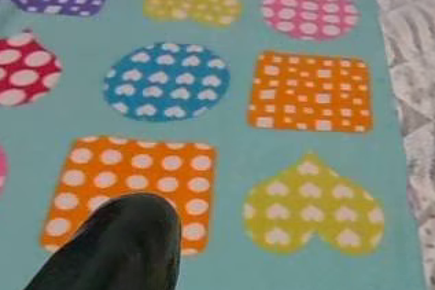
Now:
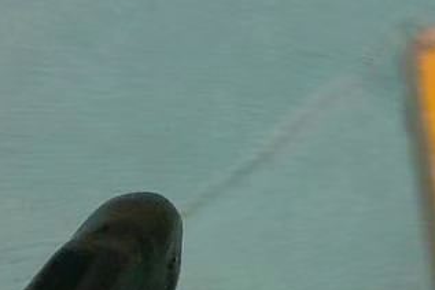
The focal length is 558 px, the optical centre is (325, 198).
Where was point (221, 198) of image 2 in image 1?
out of view
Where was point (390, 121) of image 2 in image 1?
out of view
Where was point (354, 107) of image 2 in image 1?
out of view
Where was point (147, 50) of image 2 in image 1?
out of view
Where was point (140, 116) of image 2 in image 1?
out of view
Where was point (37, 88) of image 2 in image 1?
out of view
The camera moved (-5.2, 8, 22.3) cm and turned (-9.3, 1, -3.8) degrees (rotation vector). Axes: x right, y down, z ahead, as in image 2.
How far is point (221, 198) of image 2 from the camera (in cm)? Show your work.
Match in image 1: out of view, so can't triangulate
Depth by eye ≈ 15.9 cm
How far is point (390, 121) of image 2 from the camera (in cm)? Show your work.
Match in image 1: out of view, so can't triangulate
Depth by eye ≈ 18.7 cm
